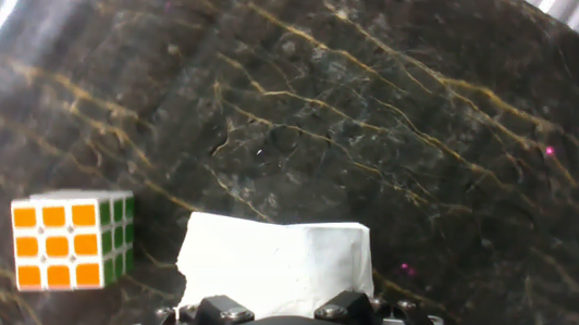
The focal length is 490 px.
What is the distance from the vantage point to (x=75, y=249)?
0.983ft

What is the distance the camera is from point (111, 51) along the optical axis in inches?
13.57

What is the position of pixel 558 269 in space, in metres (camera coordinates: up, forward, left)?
(-0.074, 0.339, -0.186)

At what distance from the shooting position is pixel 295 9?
1.105 ft

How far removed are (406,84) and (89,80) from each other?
0.723ft

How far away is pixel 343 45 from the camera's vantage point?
1.105 ft

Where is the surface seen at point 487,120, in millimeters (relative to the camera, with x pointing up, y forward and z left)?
(29, 336, -135)

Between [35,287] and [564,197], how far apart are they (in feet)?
1.143

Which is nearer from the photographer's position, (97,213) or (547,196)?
(97,213)

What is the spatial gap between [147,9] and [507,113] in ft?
0.843

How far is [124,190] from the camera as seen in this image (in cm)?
35.1

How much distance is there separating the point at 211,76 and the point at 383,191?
0.144 m

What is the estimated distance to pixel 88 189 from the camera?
35.2cm

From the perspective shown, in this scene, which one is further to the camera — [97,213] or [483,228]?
[483,228]

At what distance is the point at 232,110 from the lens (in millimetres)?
343

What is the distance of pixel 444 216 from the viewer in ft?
1.120

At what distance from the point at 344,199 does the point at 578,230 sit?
0.528ft

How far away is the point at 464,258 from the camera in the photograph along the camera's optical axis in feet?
1.124

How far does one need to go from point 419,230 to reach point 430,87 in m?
0.100

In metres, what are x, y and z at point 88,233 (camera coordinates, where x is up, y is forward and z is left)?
(-0.043, 0.299, 0.121)

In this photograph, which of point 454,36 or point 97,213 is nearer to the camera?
point 97,213
